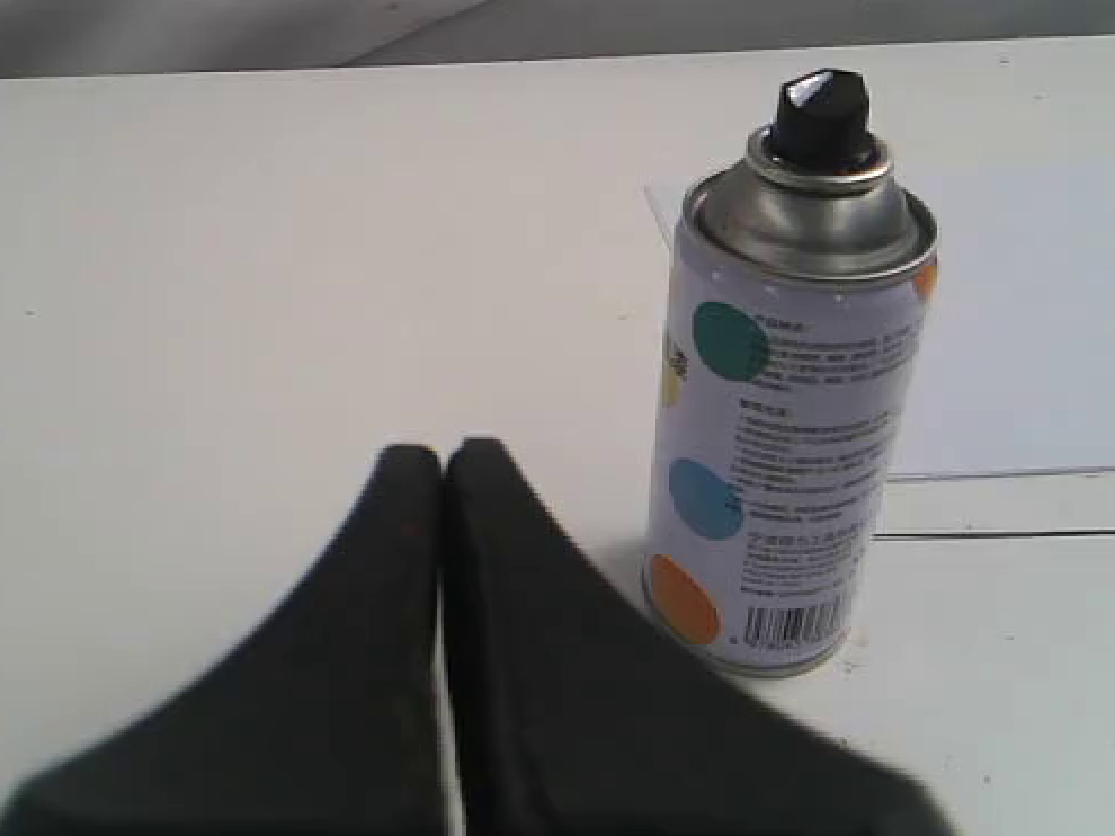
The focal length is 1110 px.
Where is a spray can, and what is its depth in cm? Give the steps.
Position in the image: (805, 258)
Edges: (666, 339), (902, 398)
Span in the image = √((902 − 666)² + (398 − 339)²) = 243 px
True span ≈ 5.6 cm
Distance from the camera = focal length × true span ÷ span in the image = 1110 × 5.6 ÷ 243 = 25.6 cm
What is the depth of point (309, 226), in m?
0.537
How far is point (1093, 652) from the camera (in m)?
0.315
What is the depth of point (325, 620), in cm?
8.3
